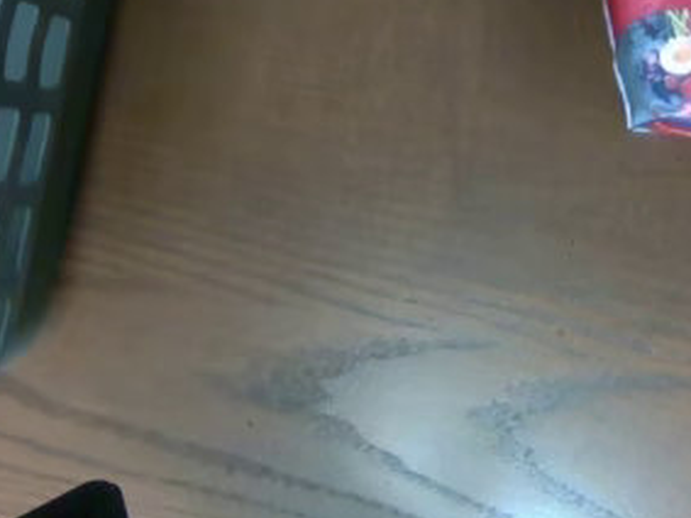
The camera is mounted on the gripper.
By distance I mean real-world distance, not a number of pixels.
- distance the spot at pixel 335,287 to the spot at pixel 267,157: 6.3 cm.
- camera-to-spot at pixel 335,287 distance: 35.0 cm.
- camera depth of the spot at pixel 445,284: 33.8 cm.
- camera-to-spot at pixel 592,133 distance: 31.8 cm.
